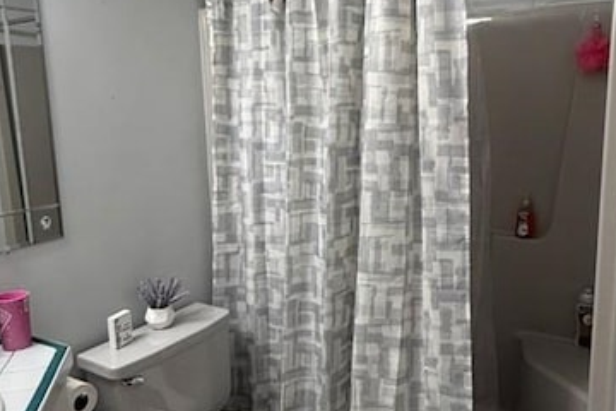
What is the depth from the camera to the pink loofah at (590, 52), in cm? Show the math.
Edge pixels: (595, 21), (592, 77)
Physical span across the line of sight ~ 21.4 cm
Apparent span = sqrt((595 - 592)**2 + (77 - 21)**2) = 56 px
Focal length ~ 570 px
Distance = focal length * physical span / apparent span = 570 * 21.4 / 56 = 217.8 cm
